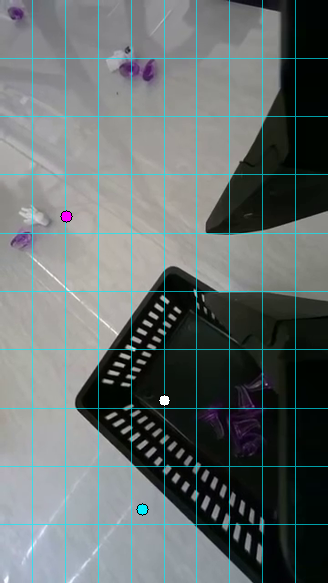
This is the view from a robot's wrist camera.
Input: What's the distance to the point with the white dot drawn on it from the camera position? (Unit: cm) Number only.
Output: 22.4
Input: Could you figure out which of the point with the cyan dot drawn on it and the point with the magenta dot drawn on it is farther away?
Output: point with the magenta dot drawn on it
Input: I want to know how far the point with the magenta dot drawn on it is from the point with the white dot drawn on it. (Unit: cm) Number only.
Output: 20.4
